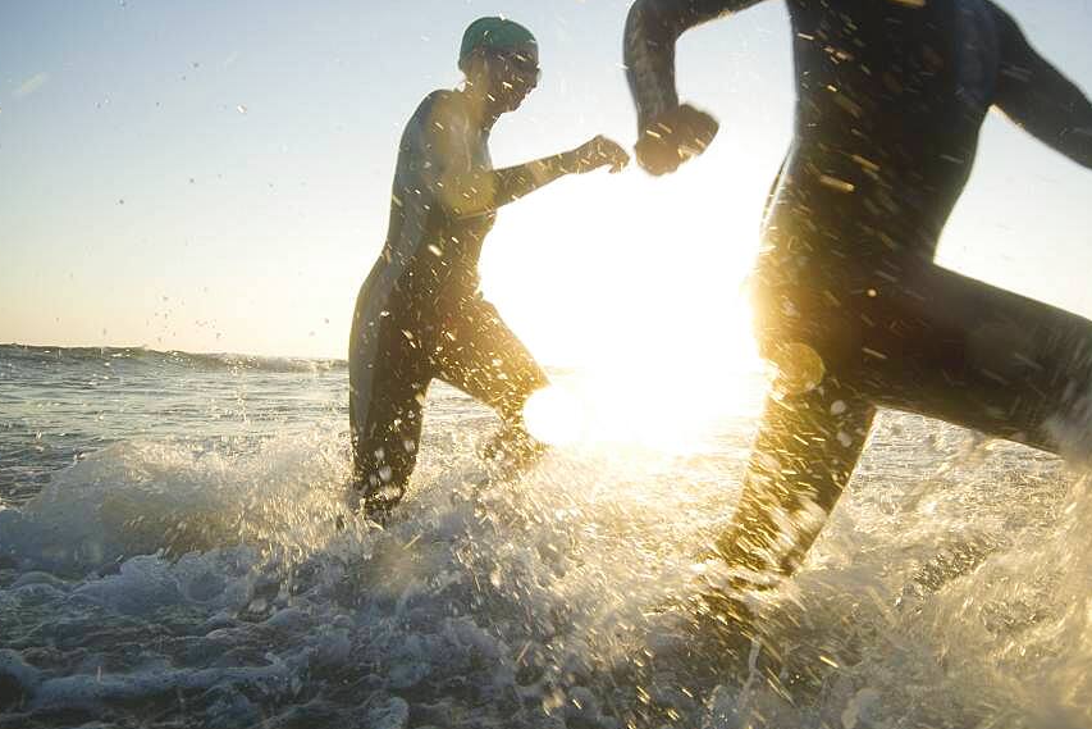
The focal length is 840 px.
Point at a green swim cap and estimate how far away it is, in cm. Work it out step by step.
Position in the image: (494, 37)
Opposite edges: (461, 41), (531, 33)
Size in pixels = √((531 − 461)² + (41 − 33)²) = 70 px
True size ≈ 20.4 cm
Distance = focal length × true size / size in pixels = 840 × 20.4 / 70 = 244.8 cm
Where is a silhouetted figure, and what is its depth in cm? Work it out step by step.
Position in the image: (446, 268)
Opposite edges: (380, 518), (511, 22)
Size in pixels = √((511 − 380)² + (518 − 22)²) = 513 px
True size ≈ 139.1 cm
Distance = focal length × true size / size in pixels = 840 × 139.1 / 513 = 227.8 cm
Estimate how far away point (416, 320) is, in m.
2.288
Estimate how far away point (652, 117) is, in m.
1.192
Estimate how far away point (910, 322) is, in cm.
110.6
